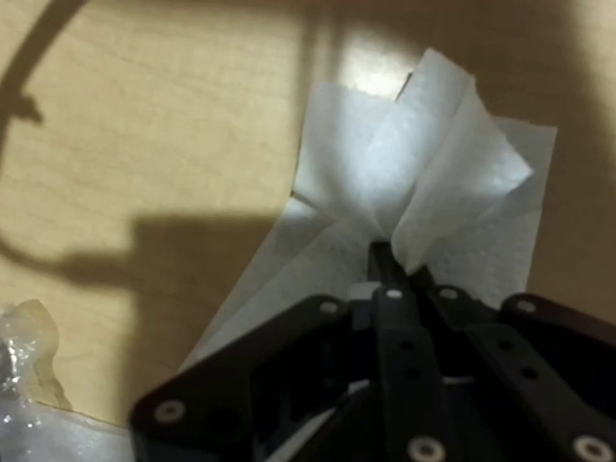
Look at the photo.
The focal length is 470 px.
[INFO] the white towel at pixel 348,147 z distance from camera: 6.5 inches
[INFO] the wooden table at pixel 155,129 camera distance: 6.9 inches
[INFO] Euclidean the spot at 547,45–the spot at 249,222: 4.8 inches
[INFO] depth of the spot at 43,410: 7.2 inches
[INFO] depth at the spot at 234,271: 7.1 inches
